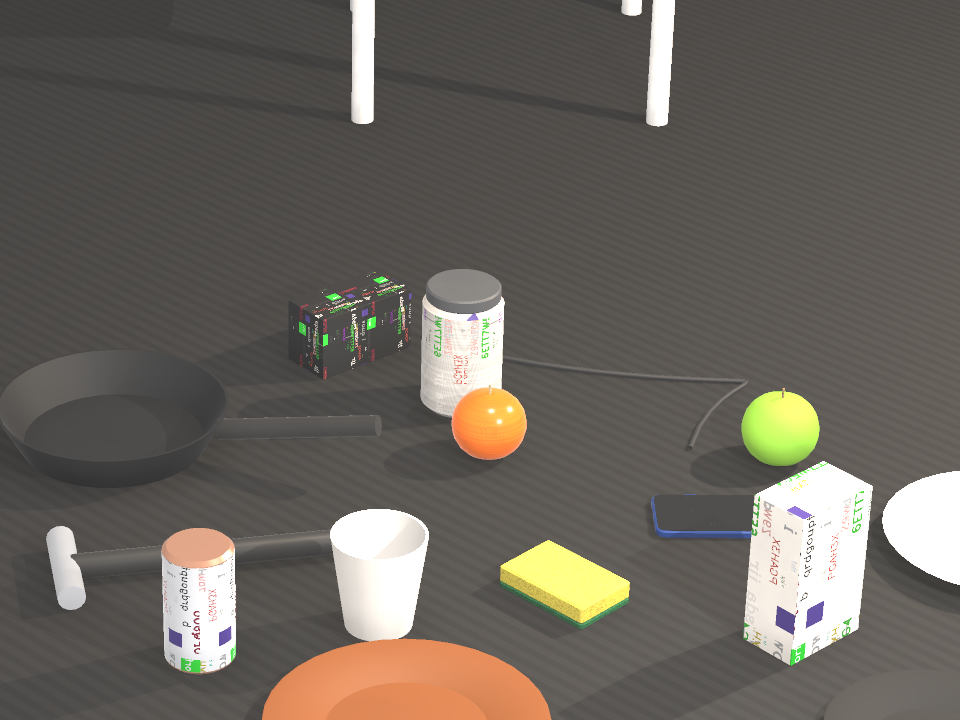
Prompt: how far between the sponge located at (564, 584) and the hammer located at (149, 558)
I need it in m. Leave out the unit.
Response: 0.40

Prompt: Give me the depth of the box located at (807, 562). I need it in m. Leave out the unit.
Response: 2.78

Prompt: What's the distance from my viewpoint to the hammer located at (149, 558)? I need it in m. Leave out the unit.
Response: 2.92

